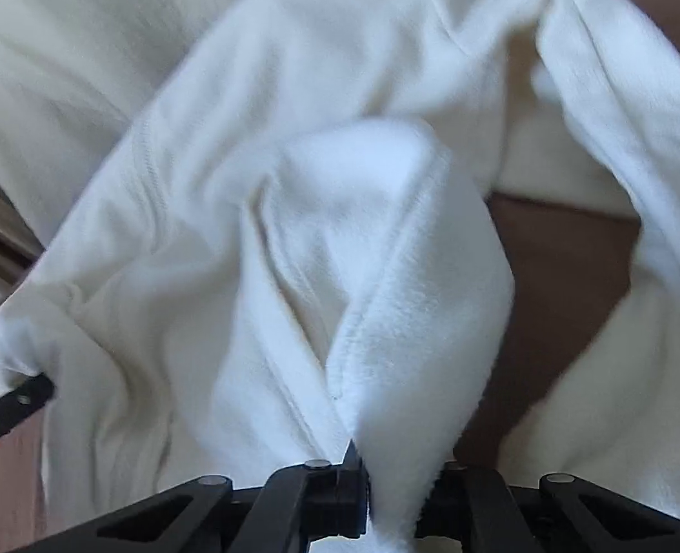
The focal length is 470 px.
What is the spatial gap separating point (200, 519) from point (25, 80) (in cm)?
87.9

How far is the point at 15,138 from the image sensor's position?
2.455ft

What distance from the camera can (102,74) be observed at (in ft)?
2.098

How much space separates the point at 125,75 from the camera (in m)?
0.635

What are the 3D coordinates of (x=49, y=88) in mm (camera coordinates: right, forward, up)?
(-497, 668, 337)

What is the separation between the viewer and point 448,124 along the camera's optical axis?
9.55 inches

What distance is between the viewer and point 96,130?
740mm

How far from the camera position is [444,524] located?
0.289 feet

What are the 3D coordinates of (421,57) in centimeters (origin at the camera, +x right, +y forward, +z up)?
(4.5, 25.7, 12.9)

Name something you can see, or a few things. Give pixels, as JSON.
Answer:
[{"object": "white fleece garment", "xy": [322, 226]}]

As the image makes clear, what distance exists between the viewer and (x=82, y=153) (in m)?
0.776

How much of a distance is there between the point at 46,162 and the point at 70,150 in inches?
2.90

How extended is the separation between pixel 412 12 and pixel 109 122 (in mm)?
655

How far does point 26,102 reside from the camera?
2.261ft

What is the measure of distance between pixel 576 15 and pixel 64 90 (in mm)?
774
